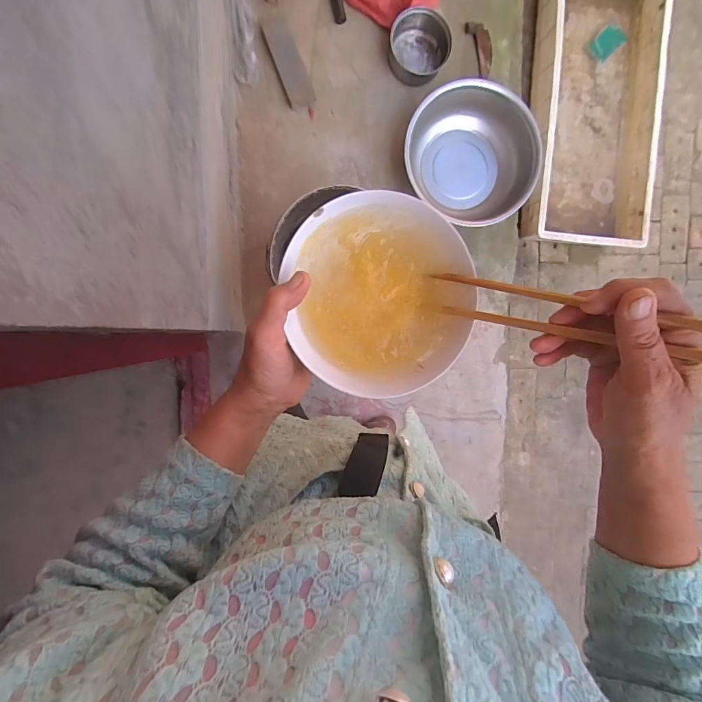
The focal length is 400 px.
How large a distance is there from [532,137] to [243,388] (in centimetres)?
121.5

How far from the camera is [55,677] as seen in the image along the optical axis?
0.185 m

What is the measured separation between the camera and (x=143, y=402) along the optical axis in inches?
42.64

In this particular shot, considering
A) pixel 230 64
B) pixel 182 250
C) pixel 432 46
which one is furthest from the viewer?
pixel 432 46

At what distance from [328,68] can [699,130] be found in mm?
1369

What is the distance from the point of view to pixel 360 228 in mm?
316

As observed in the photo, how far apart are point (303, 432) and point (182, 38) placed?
2.179 feet

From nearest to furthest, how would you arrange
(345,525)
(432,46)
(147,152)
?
(345,525) → (147,152) → (432,46)

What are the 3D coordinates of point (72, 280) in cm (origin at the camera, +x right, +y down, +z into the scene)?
(-23.9, -6.0, 35.1)

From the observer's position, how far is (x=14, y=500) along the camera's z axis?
991 mm

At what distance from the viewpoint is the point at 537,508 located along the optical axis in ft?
4.482

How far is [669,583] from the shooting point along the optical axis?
25.6cm

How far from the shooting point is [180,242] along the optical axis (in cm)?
63.4

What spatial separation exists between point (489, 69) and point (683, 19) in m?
0.778

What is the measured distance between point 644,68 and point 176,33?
1461 mm

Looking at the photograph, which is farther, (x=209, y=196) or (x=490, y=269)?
(x=490, y=269)

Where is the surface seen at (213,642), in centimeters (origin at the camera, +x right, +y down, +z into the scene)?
(-6.4, 13.7, 18.6)

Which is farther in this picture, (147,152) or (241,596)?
(147,152)

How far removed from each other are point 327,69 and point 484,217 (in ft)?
2.002

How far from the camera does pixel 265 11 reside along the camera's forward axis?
3.584ft

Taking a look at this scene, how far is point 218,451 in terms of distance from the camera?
1.020ft

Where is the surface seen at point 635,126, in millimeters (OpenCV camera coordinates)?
(923, -725, 1303)

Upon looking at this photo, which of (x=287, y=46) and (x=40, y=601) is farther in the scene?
(x=287, y=46)
